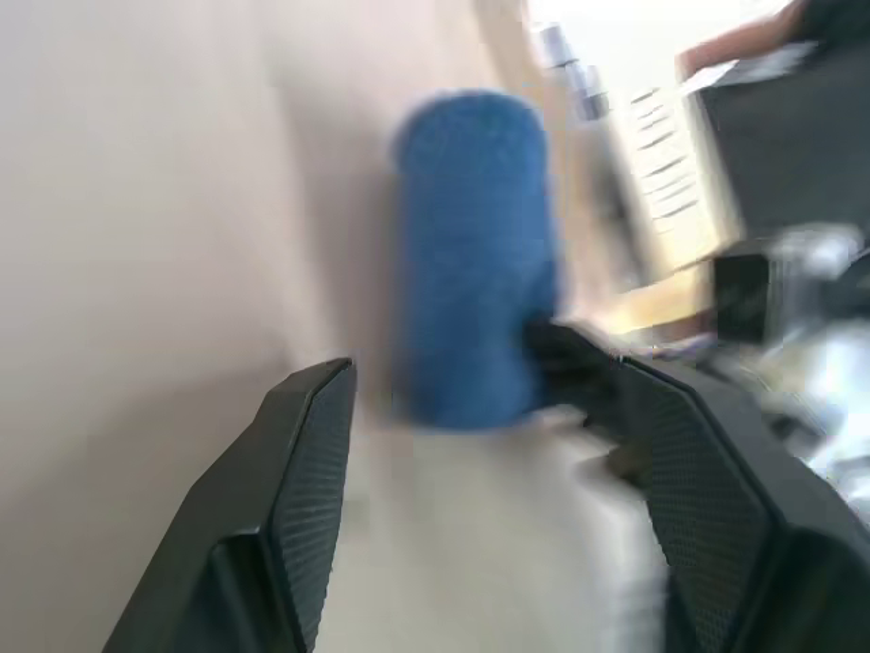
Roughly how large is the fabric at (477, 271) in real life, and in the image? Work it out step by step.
True size ≈ 8.8 cm
Endpoints: (474, 93), (480, 427)
Apparent size = sqrt((480 - 474)^2 + (427 - 93)^2) = 334 px
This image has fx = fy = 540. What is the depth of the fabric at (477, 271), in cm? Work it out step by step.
Depth = focal length * true size / apparent size = 540 * 8.8 / 334 = 14.2 cm
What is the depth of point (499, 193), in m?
0.145
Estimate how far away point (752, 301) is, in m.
0.190
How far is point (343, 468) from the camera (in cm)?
9.2
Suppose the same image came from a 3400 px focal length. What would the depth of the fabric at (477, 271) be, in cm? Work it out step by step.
Depth = focal length * true size / apparent size = 3400 * 8.8 / 334 = 89.6 cm
